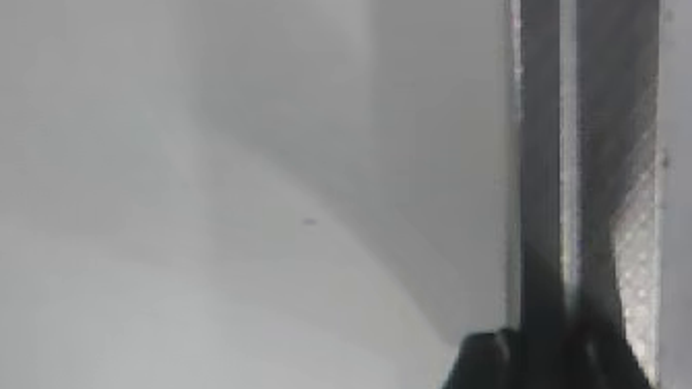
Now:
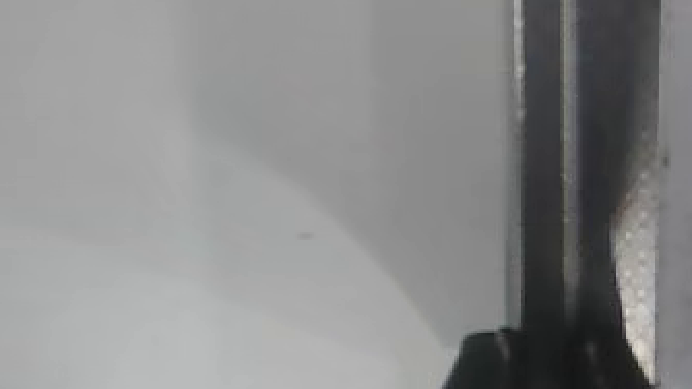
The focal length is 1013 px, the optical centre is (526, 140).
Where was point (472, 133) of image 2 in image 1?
[470, 96]
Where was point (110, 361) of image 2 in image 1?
[107, 329]
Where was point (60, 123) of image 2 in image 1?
[54, 86]
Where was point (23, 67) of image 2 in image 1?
[16, 29]
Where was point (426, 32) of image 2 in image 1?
out of view
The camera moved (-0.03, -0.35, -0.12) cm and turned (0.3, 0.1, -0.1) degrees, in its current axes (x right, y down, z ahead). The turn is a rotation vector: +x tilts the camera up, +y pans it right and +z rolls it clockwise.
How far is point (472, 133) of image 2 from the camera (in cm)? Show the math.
Match in image 1: (470, 96)
Lens distortion: small
Without the rotation = (470, 96) rotated by (-0.3, -0.1, 0.1) degrees = (468, 101)
Shift in y = 101 - 133 = -32 px
Pixels from centre = 101 - 140 = -39 px
Depth = (focal length * move down - pixels from centre * move ahead) / shift = (1013 * (-0.35) - (-39) * (-0.12)) / (-32) = (-354.55 - 4.68) / (-32) = -359.23 / (-32) = 11.2 cm
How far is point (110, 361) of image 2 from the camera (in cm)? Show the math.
Match in image 1: (107, 329)
Lens distortion: small
Without the rotation = (107, 329) rotated by (-0.3, -0.1, 0.1) degrees = (104, 334)
Shift in y = 334 - 361 = -27 px
Pixels from centre = 334 - 140 = 194 px
Depth = (focal length * move down - pixels from centre * move ahead) / shift = (1013 * (-0.35) - 194 * (-0.12)) / (-27) = (-354.55 - (-23.28)) / (-27) = -331.27 / (-27) = 12.3 cm
